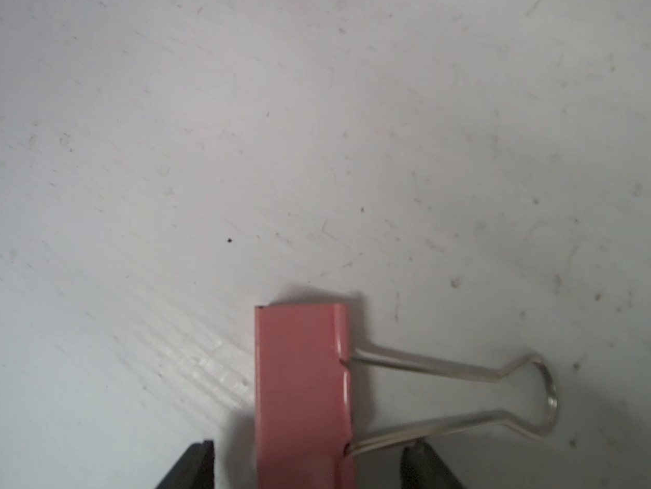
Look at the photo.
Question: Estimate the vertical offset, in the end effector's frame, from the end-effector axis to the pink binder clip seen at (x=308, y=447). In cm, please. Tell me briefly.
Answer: 0.7 centimetres up relative to the gripper axis.

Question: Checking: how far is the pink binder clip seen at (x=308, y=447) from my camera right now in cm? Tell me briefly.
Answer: Roughly 9.1 centimetres from the viewpoint.

